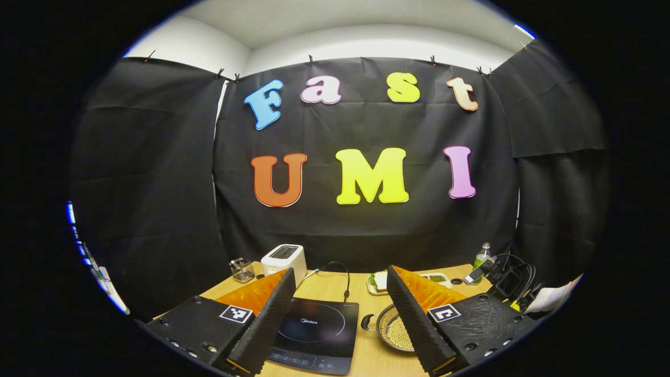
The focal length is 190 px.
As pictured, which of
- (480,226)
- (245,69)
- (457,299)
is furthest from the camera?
(245,69)

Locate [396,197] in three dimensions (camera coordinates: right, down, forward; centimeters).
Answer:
(28.0, 4.5, 79.1)

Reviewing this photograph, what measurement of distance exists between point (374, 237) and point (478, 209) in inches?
22.21

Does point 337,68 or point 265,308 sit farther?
point 337,68

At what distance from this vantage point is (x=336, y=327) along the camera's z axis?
0.343m

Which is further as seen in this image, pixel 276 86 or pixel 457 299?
pixel 276 86

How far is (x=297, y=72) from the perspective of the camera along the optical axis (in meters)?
0.872

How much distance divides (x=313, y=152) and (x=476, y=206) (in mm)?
868

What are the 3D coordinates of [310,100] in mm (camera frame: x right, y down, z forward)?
(-137, -529, 858)

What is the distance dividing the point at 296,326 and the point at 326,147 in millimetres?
811

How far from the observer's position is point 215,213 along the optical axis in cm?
86.7

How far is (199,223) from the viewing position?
765 mm

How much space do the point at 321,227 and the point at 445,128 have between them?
2.730 ft

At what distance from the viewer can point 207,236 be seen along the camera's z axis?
0.793 metres

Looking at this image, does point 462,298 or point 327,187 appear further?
point 327,187

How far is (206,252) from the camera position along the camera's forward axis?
2.503 ft

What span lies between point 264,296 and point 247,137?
1.007 metres

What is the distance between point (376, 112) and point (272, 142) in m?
0.550

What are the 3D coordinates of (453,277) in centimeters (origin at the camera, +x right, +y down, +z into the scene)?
(47.6, 41.1, 53.8)

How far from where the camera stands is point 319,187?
2.755 ft

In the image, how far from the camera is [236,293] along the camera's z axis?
8.8cm

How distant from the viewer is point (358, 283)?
638mm

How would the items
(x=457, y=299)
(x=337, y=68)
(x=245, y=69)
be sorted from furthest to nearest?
(x=245, y=69)
(x=337, y=68)
(x=457, y=299)
